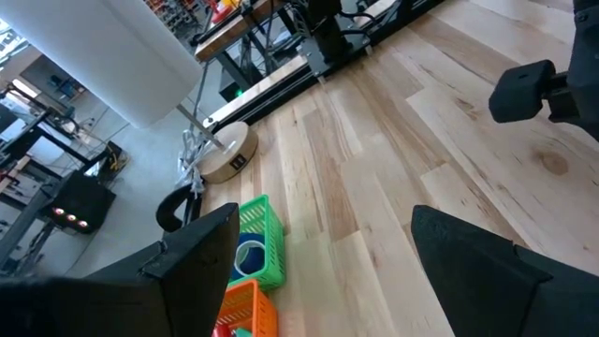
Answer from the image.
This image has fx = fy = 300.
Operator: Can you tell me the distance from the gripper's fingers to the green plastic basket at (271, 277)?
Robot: About 259 mm.
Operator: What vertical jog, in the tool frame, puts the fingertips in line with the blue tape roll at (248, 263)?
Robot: The up/down offset of the blue tape roll at (248, 263) from the tool axis, in the end effector's frame, is 185 mm down.
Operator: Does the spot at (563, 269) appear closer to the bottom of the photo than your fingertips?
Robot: Yes.
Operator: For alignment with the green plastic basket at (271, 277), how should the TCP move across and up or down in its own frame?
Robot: Move 45 mm to the left and 175 mm down.
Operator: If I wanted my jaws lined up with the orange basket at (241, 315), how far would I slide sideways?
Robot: Probably 82 mm to the left.
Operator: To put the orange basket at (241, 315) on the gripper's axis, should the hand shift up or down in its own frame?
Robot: For pointing at the orange basket at (241, 315), the required vertical shift in gripper coordinates is down.
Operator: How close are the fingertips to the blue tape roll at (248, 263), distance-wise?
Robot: Approximately 300 mm.
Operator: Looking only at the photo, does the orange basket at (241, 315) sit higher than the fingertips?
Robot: No.
